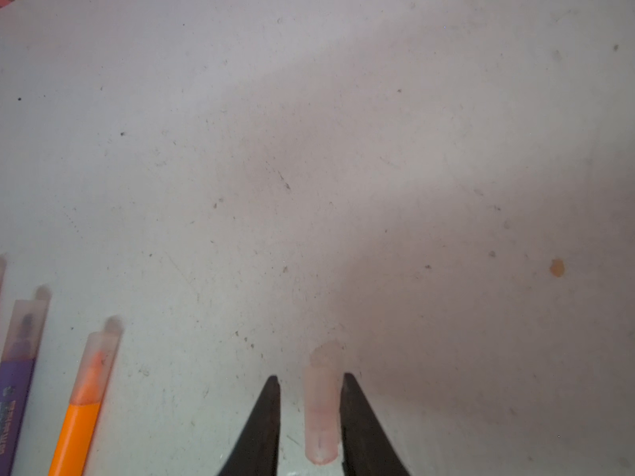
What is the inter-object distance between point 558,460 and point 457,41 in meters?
0.21

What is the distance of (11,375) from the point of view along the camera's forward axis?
0.17 m

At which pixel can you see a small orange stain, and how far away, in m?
[557,268], 0.133 m

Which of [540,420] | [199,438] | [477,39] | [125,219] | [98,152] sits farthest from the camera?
[98,152]

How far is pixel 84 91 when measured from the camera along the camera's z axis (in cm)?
23.3

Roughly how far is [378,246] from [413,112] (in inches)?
3.25

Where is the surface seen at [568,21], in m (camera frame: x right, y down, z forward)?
(0.147, -0.118, 0.161)

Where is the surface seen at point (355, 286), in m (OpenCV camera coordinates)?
(0.021, 0.025, 0.151)

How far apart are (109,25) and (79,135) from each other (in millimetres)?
112

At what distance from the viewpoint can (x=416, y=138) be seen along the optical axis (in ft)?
0.54

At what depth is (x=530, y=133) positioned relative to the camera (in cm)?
15.1

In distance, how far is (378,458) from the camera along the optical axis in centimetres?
6.1

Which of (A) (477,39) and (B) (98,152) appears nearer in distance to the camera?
(A) (477,39)

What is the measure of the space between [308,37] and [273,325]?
0.19 meters

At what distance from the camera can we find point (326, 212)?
0.16m

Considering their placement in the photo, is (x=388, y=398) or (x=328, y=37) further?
(x=328, y=37)

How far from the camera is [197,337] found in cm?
16.1

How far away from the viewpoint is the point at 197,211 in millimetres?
182
